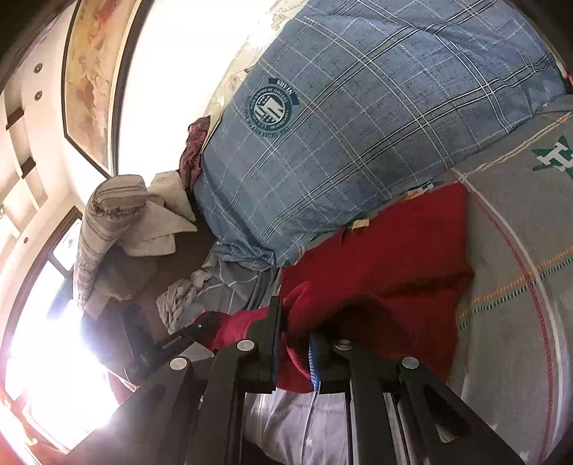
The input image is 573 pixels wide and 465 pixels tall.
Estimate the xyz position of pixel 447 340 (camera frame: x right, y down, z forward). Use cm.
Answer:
(14.1, 8.6, 14.8)

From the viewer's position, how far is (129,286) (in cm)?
62.6

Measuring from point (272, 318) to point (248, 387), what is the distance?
3.9 centimetres

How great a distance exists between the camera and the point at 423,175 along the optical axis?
13.52 inches

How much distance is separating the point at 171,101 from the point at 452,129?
107.0cm

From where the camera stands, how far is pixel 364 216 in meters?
0.470

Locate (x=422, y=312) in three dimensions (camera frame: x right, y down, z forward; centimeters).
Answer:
(13.0, 6.8, 18.2)

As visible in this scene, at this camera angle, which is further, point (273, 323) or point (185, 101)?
point (185, 101)

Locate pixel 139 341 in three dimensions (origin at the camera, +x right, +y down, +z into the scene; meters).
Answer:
(-0.216, 0.140, 0.241)

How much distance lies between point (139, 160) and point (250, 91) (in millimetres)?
1085

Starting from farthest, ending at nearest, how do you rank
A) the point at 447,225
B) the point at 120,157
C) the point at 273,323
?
the point at 120,157 > the point at 447,225 > the point at 273,323

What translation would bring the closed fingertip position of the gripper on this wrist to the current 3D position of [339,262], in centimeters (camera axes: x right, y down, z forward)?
(8.3, -0.5, 24.4)

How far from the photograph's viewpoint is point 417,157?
331 millimetres

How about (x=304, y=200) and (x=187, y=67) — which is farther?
(x=187, y=67)

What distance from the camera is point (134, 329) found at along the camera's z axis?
9.70 inches

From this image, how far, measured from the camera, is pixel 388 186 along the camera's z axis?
0.400m

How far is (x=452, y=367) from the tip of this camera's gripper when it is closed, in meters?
0.155

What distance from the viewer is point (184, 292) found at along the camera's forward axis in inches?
28.73

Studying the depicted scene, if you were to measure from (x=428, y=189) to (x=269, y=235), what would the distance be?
0.447 meters

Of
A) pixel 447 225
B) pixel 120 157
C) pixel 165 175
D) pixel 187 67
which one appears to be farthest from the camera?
pixel 120 157

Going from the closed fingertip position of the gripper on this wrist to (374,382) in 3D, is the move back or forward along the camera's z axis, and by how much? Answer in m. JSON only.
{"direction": "back", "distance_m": 0.073}

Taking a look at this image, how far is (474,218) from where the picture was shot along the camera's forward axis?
196 millimetres

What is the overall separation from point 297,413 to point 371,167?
0.439 m

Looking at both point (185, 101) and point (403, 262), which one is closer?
point (403, 262)

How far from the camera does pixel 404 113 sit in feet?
0.977

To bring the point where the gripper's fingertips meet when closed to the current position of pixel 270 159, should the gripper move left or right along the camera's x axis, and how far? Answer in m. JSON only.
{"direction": "left", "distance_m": 0.050}

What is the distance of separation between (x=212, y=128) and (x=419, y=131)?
57.4 centimetres
